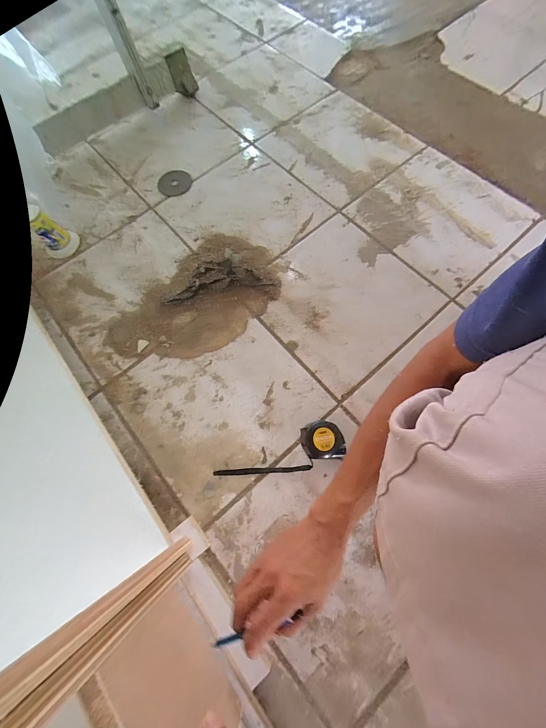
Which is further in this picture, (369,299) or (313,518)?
(369,299)

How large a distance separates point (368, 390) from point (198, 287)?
379mm

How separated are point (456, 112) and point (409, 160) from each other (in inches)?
7.79

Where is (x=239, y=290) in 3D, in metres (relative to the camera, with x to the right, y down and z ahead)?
(-0.066, -0.146, 0.567)

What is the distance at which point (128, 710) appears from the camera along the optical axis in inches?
7.77

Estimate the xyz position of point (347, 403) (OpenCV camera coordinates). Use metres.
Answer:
(0.128, 0.068, 0.490)

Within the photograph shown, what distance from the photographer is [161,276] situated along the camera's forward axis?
23.27 inches

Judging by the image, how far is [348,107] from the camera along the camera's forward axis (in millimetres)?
724

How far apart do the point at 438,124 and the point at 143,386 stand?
90.9cm

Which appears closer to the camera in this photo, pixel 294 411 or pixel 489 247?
pixel 294 411

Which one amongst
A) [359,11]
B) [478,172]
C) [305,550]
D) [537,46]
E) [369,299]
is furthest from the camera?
[359,11]

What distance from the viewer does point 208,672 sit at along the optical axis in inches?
11.57

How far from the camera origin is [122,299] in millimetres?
573

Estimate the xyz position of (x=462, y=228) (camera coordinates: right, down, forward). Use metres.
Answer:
(0.395, -0.283, 0.597)

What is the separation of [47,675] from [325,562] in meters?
0.241

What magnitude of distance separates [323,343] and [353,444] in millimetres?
221

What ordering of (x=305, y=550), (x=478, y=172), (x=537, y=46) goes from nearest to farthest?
(x=305, y=550)
(x=478, y=172)
(x=537, y=46)

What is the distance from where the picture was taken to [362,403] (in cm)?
48.9

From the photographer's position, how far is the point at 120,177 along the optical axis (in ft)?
2.243

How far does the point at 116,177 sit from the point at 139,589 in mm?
815

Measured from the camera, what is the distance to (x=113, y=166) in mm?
693

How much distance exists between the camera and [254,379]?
50.9 centimetres

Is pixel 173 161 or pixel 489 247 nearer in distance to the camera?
pixel 489 247
